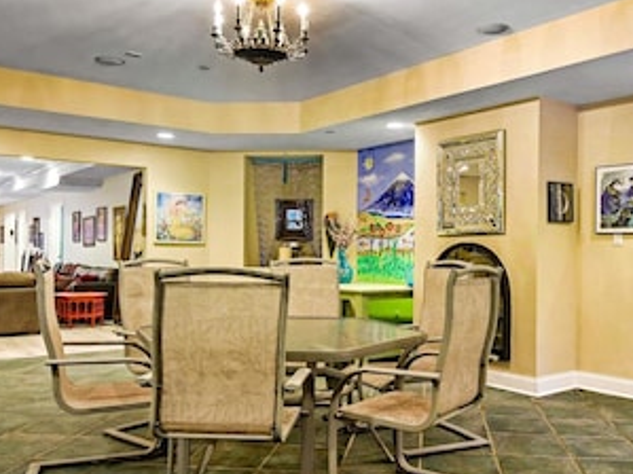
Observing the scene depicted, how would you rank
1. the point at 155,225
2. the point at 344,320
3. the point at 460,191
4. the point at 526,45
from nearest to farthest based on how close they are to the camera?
the point at 344,320 → the point at 526,45 → the point at 460,191 → the point at 155,225

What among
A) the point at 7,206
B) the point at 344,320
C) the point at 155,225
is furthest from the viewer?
the point at 7,206

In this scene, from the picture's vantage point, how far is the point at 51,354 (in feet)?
8.75

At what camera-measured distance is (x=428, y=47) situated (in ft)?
15.3

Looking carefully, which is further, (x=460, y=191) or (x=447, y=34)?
(x=460, y=191)

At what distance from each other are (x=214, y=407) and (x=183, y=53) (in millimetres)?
3397

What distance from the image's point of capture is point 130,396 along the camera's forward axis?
2.84 metres

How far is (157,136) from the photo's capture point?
6.81 meters

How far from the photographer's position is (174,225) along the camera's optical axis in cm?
744

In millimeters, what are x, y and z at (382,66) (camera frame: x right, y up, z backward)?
(538, 1377, -5191)

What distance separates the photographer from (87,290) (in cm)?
930

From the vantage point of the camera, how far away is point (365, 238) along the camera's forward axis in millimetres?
7246

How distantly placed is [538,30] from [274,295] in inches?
120

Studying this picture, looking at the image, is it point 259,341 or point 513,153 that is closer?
point 259,341

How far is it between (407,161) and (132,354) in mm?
3699

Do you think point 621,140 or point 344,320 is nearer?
point 344,320

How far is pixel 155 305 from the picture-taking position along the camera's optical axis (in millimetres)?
2151

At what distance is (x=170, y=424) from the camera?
225 centimetres

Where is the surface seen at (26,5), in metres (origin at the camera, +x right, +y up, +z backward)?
(-1.76, 1.40, -3.94)

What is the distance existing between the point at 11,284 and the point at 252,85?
4.27m

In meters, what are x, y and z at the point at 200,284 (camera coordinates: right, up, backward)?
(-0.39, -0.16, -2.15)

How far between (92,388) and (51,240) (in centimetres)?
1173

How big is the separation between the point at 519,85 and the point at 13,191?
12.4 m
